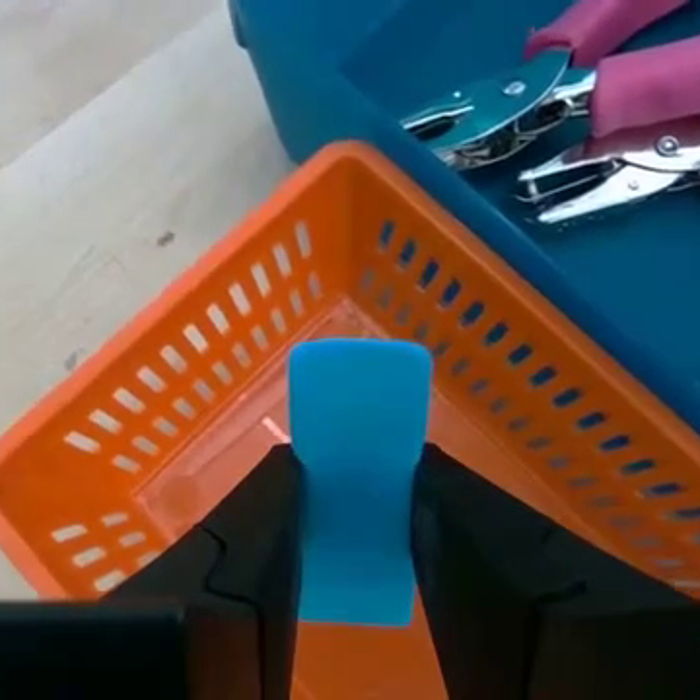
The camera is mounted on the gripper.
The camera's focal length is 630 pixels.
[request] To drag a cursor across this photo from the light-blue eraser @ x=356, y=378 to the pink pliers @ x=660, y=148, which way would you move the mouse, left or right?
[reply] right
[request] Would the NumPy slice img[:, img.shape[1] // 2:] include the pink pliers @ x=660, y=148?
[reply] yes
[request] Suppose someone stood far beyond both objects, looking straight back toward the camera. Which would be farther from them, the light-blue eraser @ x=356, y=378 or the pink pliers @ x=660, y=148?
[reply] the light-blue eraser
